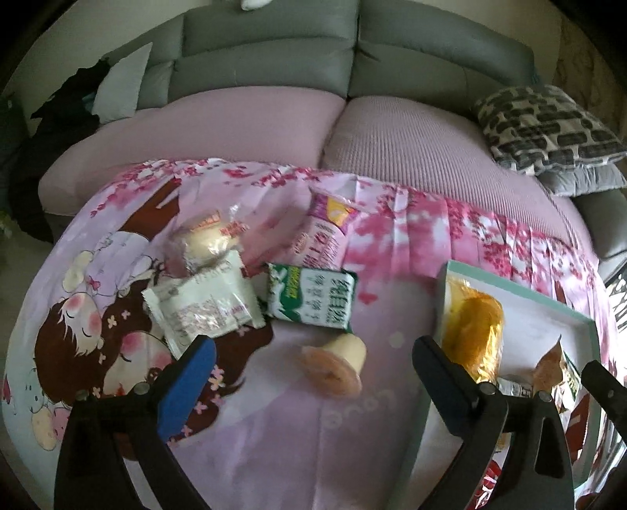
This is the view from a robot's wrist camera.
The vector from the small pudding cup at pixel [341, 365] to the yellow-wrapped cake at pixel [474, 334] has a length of 9.9 cm.
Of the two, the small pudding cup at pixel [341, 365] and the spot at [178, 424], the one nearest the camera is the spot at [178, 424].
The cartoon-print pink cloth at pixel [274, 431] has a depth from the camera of 14.4 cm.
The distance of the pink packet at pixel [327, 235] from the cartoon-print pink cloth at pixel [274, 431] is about 16.3 cm.
